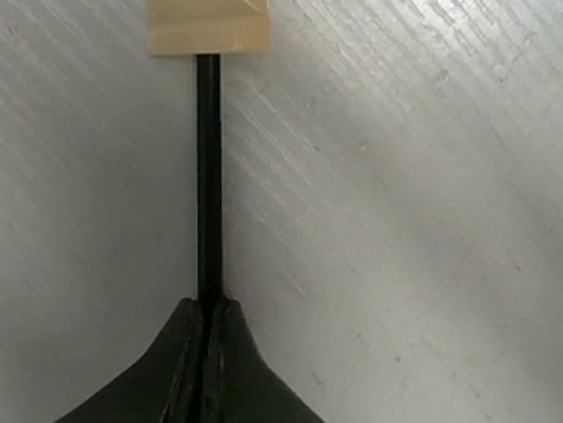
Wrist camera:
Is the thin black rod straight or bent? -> The visible part of the rod is straight.
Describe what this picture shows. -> A thin black rod runs from a flat beige piece at the top edge down to dark gripper jaws, over a scuffed, shiny grey surface.
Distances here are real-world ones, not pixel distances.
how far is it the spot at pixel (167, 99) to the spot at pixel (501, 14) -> 66 mm
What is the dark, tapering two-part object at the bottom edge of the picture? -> The gripper's jaws
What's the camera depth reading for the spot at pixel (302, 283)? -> 148 mm
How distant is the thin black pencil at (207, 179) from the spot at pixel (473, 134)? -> 55 mm
